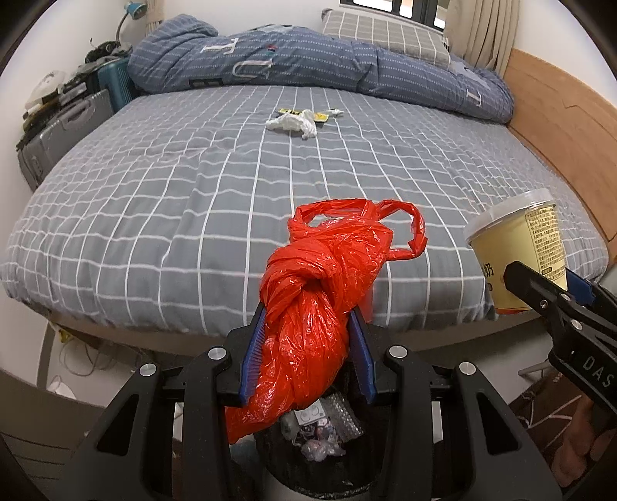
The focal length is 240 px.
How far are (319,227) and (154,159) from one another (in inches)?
14.66

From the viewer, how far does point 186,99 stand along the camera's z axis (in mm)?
629

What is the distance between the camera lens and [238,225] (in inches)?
9.51

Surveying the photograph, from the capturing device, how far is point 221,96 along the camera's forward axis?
2.054 feet

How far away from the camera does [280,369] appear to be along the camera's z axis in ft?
0.284

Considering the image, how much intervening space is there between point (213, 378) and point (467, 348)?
0.923 metres

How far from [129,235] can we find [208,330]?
0.152 metres

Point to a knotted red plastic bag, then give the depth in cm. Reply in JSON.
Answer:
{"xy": [319, 308], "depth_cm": 9.9}

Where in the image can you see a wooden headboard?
[558, 127]

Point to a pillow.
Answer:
(381, 32)

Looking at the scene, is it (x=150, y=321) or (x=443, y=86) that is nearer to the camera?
(x=150, y=321)

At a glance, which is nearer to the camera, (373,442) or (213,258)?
(213,258)

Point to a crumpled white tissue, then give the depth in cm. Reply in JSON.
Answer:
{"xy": [294, 123], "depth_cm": 38.4}

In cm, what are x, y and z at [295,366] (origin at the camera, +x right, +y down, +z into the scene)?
(-0.4, 4.4, 8.5)

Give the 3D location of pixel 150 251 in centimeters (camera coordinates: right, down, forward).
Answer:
(-17.2, -0.2, 22.1)

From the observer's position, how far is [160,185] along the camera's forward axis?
0.933 ft

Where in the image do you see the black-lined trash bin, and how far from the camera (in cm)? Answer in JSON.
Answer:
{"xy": [278, 454], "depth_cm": 33.4}

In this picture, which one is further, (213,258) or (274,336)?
(213,258)

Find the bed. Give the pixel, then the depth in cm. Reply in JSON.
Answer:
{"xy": [154, 200], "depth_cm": 26.6}

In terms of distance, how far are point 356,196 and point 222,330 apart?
22.7cm

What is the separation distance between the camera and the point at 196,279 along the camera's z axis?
213 millimetres

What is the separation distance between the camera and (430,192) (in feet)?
1.046

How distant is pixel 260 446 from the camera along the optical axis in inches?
11.93
